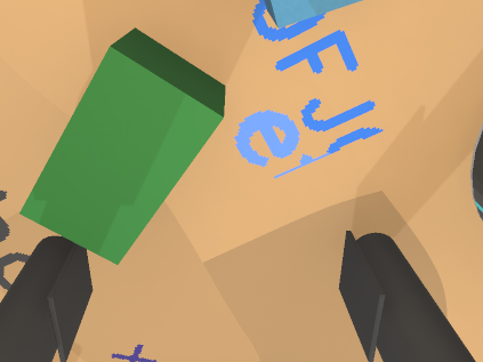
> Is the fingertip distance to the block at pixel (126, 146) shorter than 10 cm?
Yes
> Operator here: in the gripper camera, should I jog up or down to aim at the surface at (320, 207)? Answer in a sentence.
Judging by the wrist camera, the tool tip reaches alignment with the surface at (320, 207) by moving up.
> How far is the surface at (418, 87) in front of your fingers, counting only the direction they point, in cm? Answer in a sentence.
The fingertips would draw even with the surface at (418, 87) after a forward move of 0.6 cm.
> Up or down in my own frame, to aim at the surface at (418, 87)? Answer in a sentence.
To face the surface at (418, 87) head-on, the arm should shift in its camera frame up.
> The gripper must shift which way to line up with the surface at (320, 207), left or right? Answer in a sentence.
Relative to the gripper, the surface at (320, 207) is on the right.
